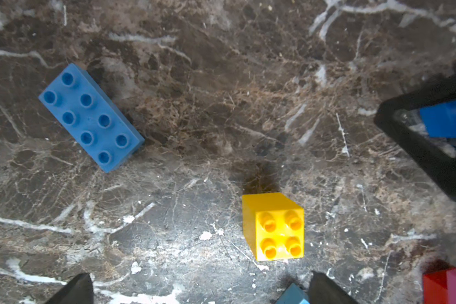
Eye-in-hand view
Measured across, the small blue brick at pixel (73,96) comes to 3.4 cm.
In camera coordinates, the small blue brick at pixel (73,96) has a depth of 14.3 cm.
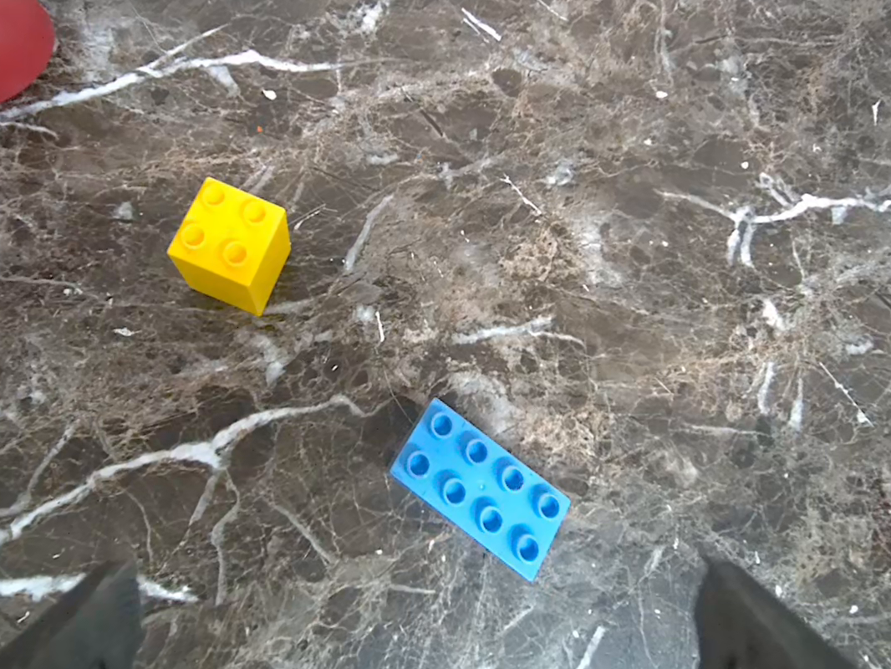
In camera coordinates, the yellow brick at pixel (231,242) has a depth of 19.9 cm.
